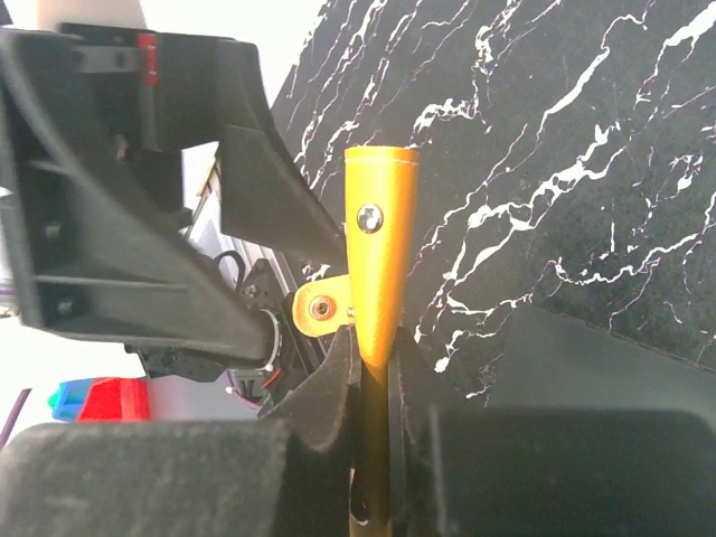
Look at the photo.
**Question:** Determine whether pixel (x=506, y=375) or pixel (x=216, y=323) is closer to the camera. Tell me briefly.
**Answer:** Between pixel (x=506, y=375) and pixel (x=216, y=323), the lens is nearest to pixel (x=216, y=323).

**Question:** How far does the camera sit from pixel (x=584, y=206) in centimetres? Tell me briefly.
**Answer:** Along the camera's viewing axis, pixel (x=584, y=206) is 28.2 cm out.

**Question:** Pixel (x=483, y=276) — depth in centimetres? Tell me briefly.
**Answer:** In camera coordinates, pixel (x=483, y=276) has a depth of 33.3 cm.

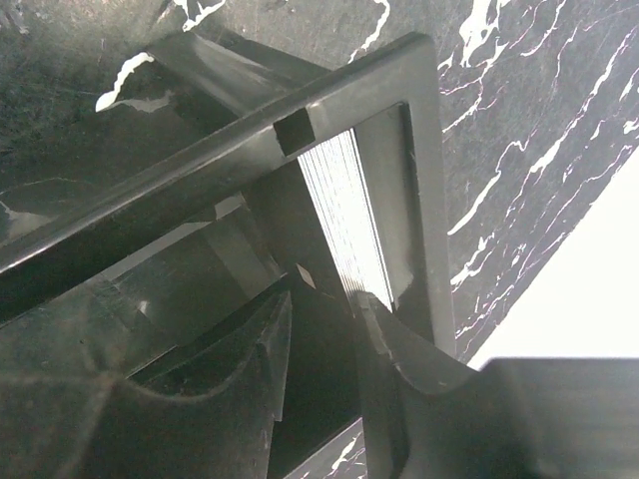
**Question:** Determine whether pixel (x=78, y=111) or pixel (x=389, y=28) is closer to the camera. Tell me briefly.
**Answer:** Between pixel (x=78, y=111) and pixel (x=389, y=28), the lens is nearest to pixel (x=78, y=111).

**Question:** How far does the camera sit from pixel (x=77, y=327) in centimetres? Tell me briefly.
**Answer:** Along the camera's viewing axis, pixel (x=77, y=327) is 15.9 cm out.

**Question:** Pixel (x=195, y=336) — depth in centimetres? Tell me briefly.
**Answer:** In camera coordinates, pixel (x=195, y=336) has a depth of 18.8 cm.

